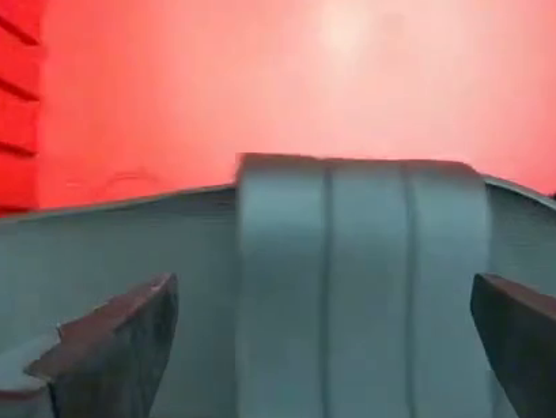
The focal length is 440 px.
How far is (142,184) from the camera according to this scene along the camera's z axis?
0.220 metres

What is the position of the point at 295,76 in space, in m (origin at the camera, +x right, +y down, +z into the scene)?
(0.009, -0.066, 0.219)

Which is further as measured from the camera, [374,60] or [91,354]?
[374,60]

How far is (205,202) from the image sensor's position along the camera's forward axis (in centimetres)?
17.4

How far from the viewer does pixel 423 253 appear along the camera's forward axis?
145mm

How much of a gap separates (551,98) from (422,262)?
5.16 inches

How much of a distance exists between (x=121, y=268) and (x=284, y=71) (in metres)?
0.122

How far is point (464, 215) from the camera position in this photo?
0.476 ft

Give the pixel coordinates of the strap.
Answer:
(320, 320)

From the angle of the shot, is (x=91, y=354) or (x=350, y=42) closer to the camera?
(x=91, y=354)

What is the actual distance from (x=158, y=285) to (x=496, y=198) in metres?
0.121

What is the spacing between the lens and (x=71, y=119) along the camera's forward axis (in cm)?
22.7

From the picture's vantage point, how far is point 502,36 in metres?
0.216

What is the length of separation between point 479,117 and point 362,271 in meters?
0.118

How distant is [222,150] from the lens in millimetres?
218

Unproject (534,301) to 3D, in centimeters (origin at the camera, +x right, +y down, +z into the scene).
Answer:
(5.1, 1.8, 8.5)

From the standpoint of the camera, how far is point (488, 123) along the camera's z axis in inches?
8.43
